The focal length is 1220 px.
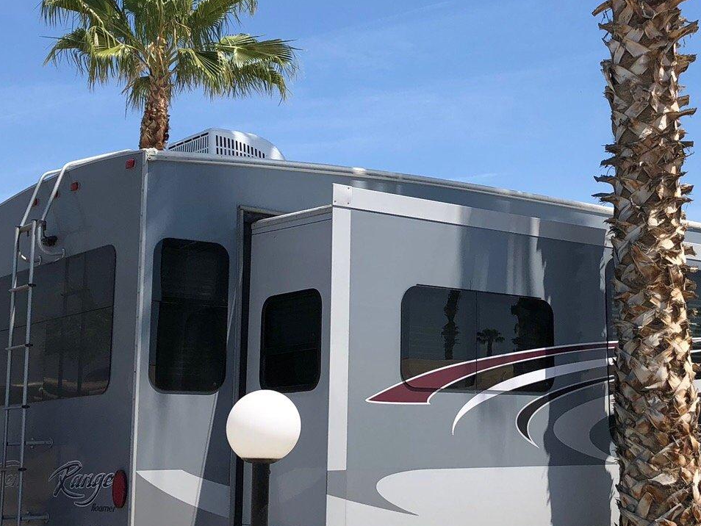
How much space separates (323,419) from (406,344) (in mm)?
706

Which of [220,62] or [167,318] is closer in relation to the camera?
[167,318]

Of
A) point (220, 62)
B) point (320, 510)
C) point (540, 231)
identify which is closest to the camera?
point (320, 510)

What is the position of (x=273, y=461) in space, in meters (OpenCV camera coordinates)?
(-0.38, 1.01, 6.35)

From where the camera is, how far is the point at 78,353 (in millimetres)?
7971

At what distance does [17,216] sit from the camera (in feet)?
29.6

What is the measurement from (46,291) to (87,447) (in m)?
1.36

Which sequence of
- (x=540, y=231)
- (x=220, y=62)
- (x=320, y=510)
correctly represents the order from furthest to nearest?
(x=220, y=62)
(x=540, y=231)
(x=320, y=510)

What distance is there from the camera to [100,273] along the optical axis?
309 inches

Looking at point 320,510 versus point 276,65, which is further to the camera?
point 276,65

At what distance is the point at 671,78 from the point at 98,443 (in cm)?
416

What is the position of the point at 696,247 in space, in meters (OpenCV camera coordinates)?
(2.47, -0.10, 8.51)

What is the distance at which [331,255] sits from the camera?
701cm

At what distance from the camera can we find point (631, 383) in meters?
7.30

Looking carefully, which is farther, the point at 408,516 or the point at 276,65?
the point at 276,65

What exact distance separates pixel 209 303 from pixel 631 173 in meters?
2.74

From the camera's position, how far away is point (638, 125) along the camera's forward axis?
293 inches

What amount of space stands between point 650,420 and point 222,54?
42.8ft

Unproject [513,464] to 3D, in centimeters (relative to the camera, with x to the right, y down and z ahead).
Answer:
(103, 128, 770)

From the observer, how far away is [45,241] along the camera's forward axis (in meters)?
8.39

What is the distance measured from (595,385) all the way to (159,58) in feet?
38.4

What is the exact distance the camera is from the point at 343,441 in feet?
22.7

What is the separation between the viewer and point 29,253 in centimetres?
868
